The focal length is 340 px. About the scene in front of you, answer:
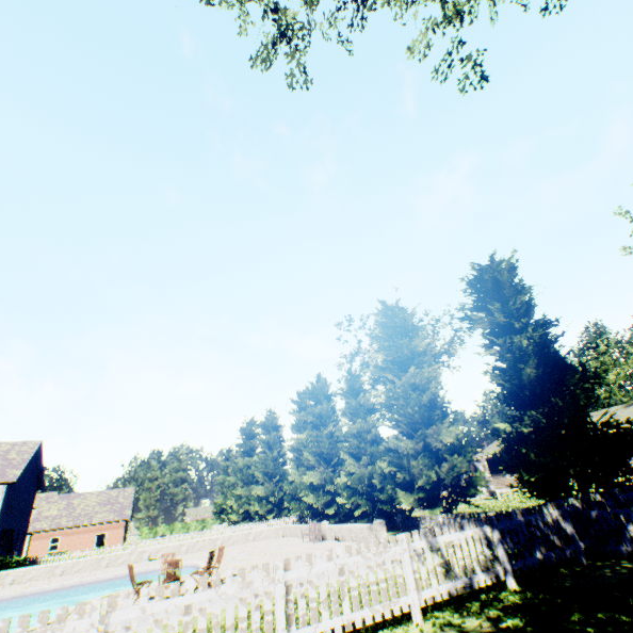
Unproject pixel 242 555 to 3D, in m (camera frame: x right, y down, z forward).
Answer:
(-4.18, 13.68, 19.11)

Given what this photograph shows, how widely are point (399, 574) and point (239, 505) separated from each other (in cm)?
4075

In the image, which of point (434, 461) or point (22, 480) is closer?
point (434, 461)

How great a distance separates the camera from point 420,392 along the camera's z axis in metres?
19.1

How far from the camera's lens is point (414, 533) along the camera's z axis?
7.08 m

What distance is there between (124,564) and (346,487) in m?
16.2

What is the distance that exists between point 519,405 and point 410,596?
1055cm

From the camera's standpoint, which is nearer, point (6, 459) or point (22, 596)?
point (22, 596)

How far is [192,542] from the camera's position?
25.2 m

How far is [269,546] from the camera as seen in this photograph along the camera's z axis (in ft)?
72.2

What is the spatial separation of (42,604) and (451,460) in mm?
22446

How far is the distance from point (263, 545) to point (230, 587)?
21.2 metres

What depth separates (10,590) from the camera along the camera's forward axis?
60.2 ft

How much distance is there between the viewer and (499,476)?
36.4 m

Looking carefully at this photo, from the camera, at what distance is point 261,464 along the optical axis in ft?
114

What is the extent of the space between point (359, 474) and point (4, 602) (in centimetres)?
1962

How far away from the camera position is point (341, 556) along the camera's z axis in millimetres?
6305

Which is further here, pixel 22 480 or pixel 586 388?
pixel 22 480

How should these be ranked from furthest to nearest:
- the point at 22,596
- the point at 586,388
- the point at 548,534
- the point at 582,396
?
1. the point at 22,596
2. the point at 582,396
3. the point at 586,388
4. the point at 548,534

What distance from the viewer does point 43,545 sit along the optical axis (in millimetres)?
42084

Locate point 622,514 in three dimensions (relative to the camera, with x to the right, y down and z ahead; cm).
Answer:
(765, 496, 830)

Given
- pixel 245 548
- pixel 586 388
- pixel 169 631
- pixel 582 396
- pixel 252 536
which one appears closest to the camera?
pixel 169 631

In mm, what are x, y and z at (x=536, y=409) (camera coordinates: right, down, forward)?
(9360, 4023, 14287)
